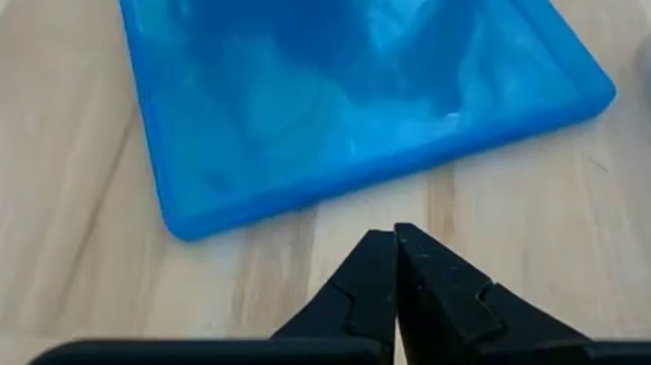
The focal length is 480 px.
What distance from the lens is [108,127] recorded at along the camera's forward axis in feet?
0.561

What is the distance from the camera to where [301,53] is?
185 millimetres

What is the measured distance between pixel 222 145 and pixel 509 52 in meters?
0.118

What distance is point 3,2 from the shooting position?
7.69 inches

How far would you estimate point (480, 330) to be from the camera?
62 millimetres

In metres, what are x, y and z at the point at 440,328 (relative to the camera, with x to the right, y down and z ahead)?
(0.017, 0.022, 0.072)

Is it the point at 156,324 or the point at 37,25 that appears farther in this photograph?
the point at 37,25

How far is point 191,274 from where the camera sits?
5.91 inches

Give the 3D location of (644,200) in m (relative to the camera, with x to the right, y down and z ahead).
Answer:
(0.114, 0.006, 0.167)

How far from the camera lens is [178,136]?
0.167m

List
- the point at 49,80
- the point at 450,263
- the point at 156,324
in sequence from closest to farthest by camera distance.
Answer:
the point at 450,263
the point at 156,324
the point at 49,80

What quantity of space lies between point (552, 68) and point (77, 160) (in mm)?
178

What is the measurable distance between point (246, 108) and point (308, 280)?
0.065 meters

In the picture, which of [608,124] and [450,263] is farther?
[608,124]

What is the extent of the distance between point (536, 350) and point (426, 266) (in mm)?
38

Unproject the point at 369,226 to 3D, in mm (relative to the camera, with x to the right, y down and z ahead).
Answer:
(14, 14, 159)

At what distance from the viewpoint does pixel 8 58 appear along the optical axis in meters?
0.183

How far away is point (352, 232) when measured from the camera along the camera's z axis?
0.158 meters

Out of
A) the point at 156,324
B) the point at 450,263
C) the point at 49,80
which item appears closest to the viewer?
the point at 450,263

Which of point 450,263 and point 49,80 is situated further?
point 49,80

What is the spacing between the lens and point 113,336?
14.1 cm

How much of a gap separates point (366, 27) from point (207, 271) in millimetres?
111

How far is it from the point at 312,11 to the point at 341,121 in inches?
2.15
